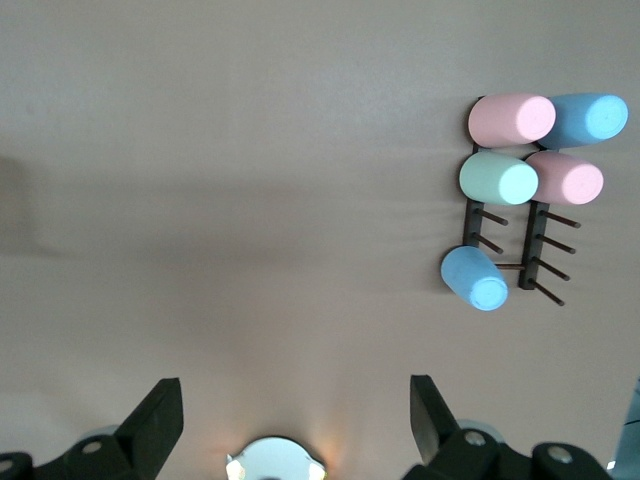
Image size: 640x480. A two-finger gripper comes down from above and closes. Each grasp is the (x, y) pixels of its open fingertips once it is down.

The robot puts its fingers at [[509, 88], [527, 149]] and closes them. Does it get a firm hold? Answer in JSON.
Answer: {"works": true}

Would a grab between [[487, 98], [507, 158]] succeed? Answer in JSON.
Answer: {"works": false, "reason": "slips"}

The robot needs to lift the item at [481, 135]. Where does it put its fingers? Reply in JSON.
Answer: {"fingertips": [[513, 152], [516, 85]]}

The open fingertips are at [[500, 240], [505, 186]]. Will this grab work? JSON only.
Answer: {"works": false, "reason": "finger_hits_object"}

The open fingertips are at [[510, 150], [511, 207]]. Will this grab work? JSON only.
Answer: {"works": true}

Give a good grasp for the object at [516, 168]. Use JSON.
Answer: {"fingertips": [[491, 209], [512, 149]]}

